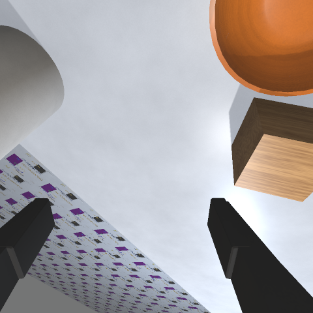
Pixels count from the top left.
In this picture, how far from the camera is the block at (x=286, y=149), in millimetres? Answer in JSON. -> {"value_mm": 138}
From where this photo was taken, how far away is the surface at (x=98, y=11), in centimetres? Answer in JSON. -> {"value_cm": 15.5}
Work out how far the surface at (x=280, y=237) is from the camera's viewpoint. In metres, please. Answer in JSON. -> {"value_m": 0.289}
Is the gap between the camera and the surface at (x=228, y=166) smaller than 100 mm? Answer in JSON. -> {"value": false}
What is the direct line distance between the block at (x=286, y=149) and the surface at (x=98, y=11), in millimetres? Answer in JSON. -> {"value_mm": 167}
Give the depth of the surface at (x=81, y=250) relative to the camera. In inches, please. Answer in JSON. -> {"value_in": 91.8}
